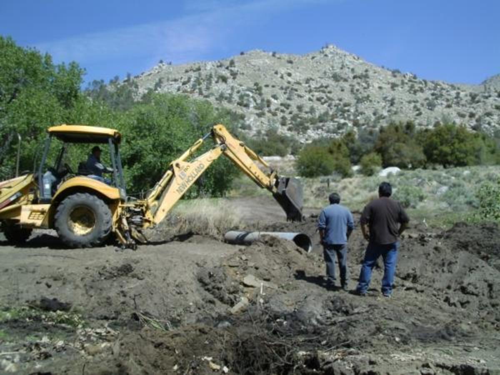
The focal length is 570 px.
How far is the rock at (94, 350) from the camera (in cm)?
665.2
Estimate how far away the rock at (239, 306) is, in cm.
938.3
